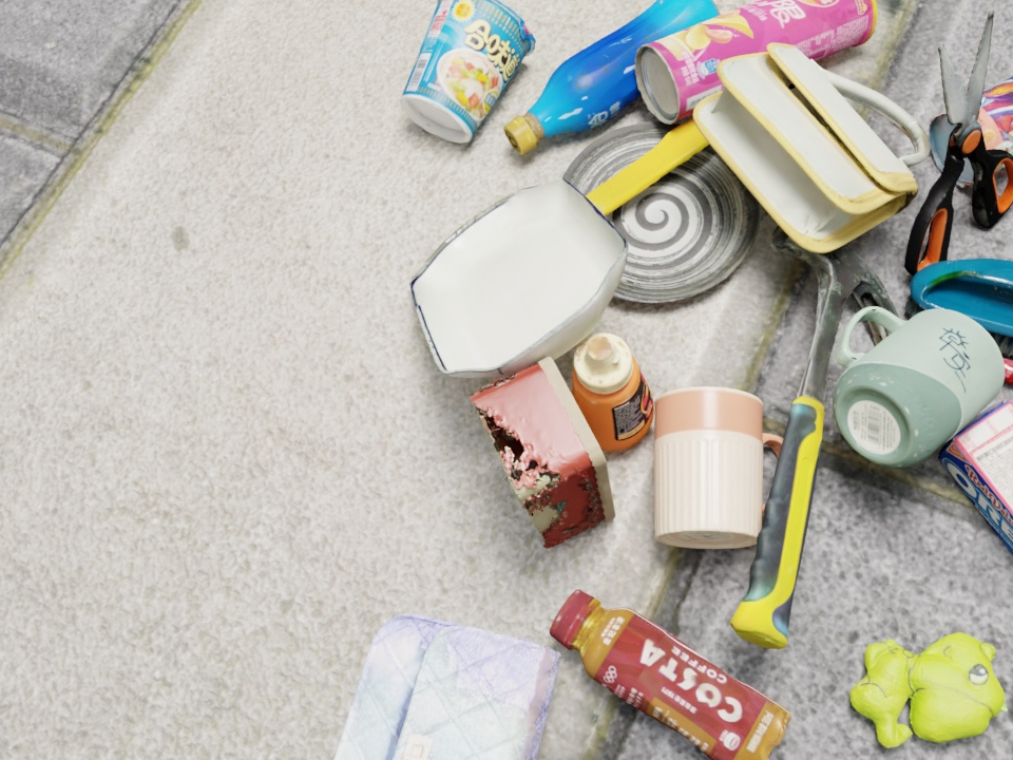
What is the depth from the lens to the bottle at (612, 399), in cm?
71.7
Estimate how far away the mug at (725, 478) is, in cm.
73.0
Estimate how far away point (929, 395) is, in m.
0.655
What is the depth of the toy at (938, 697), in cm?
68.2
